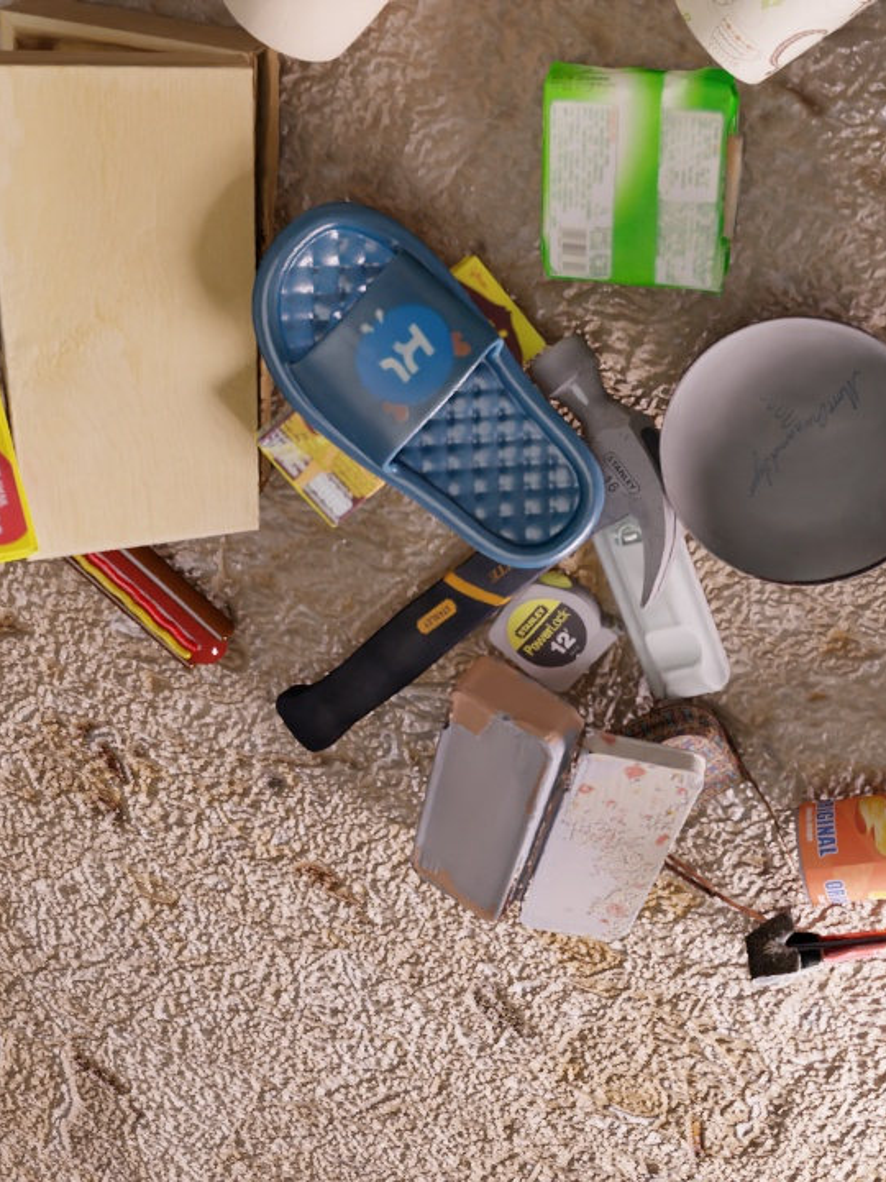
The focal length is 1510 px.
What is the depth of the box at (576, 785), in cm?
90.1
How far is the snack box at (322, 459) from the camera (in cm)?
78.5
